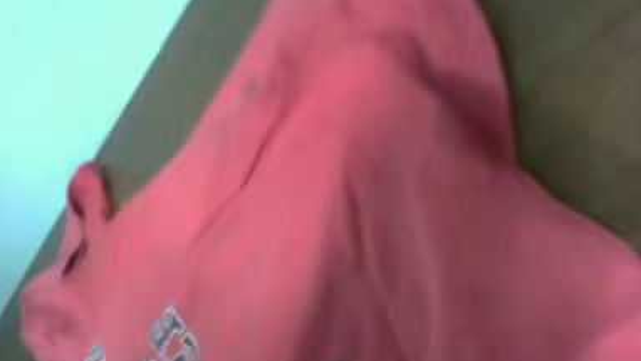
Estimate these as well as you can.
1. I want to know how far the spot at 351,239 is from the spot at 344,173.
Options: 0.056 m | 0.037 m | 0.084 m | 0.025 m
0.037 m
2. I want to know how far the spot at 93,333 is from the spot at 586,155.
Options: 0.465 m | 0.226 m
0.465 m
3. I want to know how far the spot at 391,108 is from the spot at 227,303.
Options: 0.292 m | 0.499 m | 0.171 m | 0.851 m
0.171 m
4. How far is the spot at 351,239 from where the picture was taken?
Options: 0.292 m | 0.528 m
0.292 m
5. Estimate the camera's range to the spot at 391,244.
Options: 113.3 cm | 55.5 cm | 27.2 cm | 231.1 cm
27.2 cm
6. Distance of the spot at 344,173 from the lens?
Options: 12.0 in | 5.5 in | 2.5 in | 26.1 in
12.0 in
